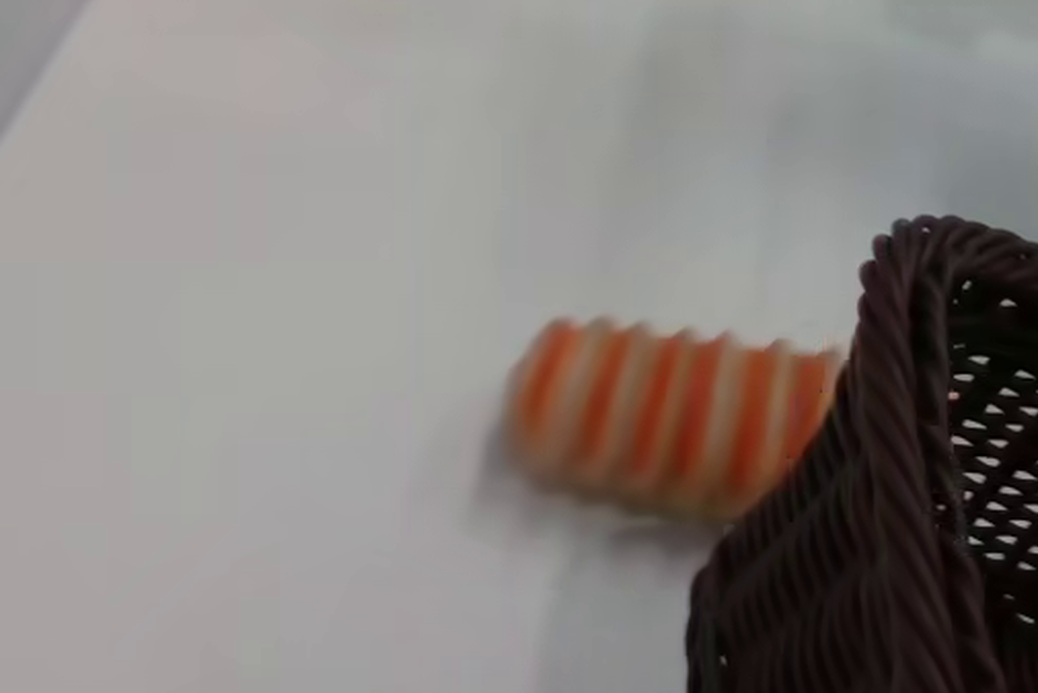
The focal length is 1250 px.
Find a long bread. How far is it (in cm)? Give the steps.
Location: (669, 410)
Edges: (656, 513), (679, 331)
Size in pixels = sqrt((679 - 656)^2 + (513 - 331)^2) = 183 px
True size: about 6.8 cm
Distance = focal length * true size / size in pixels = 1250 * 6.8 / 183 = 46.4 cm
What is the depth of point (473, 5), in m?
0.613
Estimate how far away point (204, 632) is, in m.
0.415
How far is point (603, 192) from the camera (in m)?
0.545
